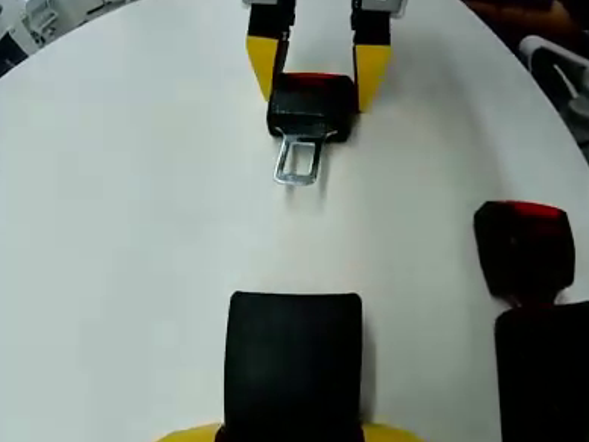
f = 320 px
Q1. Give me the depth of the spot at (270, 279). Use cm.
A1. It's roughly 15.3 cm from the lens.

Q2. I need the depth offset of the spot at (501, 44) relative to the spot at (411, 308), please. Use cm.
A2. My estimate is 12.5 cm.

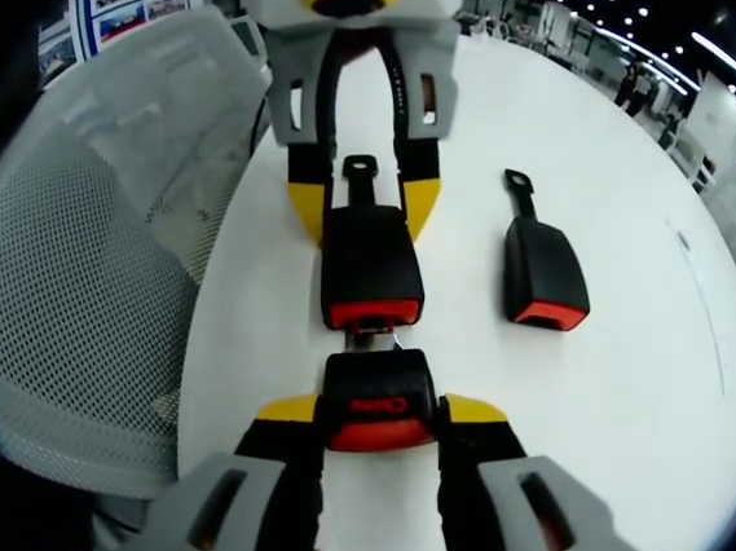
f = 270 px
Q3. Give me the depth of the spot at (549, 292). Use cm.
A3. It's roughly 12.8 cm from the lens.

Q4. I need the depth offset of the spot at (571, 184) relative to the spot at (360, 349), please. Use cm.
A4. My estimate is 9.0 cm.

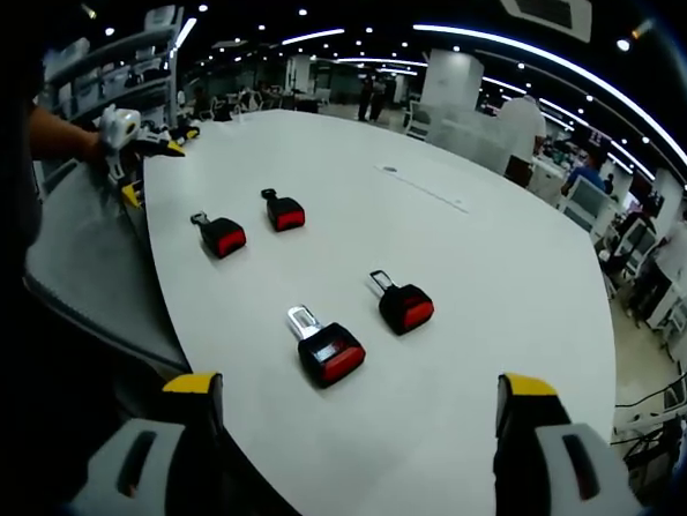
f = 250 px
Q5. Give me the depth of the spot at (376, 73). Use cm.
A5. It's roughly 491.7 cm from the lens.

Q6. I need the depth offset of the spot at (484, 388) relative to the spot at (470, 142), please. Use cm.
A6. My estimate is -84.0 cm.

